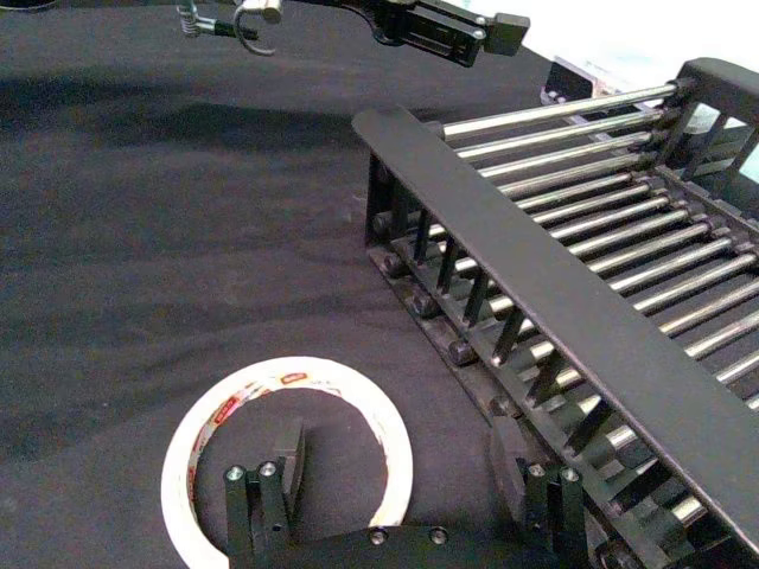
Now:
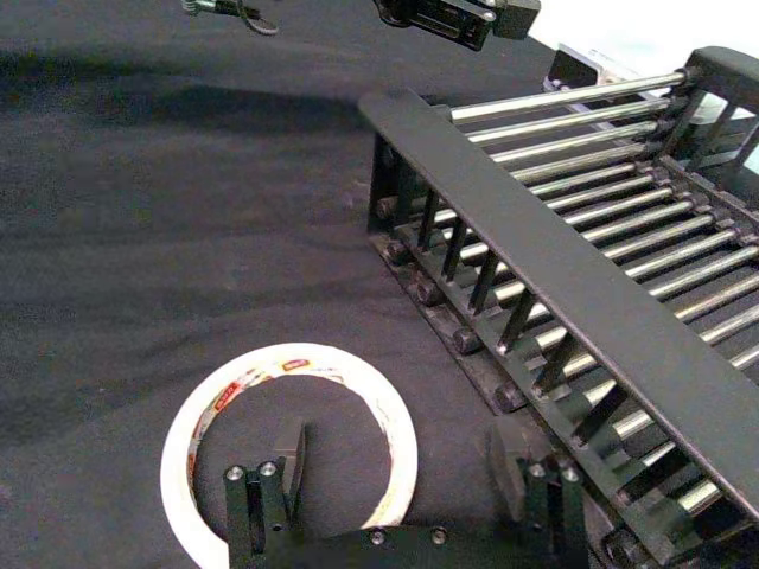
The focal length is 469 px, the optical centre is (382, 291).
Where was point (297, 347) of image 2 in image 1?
[295, 361]
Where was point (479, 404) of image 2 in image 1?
[475, 415]
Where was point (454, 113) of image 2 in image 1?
[448, 129]
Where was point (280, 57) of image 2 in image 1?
[280, 73]
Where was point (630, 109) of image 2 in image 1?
[624, 120]
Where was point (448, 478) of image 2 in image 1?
[444, 489]
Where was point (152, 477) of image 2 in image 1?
[153, 489]
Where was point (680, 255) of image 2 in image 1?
[676, 263]
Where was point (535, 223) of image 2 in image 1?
[523, 240]
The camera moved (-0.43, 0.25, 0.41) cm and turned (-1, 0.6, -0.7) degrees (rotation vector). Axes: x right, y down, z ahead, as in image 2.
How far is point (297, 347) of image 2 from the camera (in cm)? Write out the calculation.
Same point in image 1: (295, 361)
Lens distortion: small
Without the rotation = (295, 361) rotated by (1, -0.6, 0.7) degrees = (289, 352)
Parallax in x = 289 − 297 = -8 px, too small to triangulate
Depth by eye ≈ 20.2 cm
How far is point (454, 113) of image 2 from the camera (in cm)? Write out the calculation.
Same point in image 1: (448, 129)
Lens distortion: small
Without the rotation = (448, 129) rotated by (1, -0.6, 0.7) degrees = (445, 121)
Parallax in x = 445 − 454 = -9 px, too small to triangulate
Depth by eye ≈ 22.4 cm
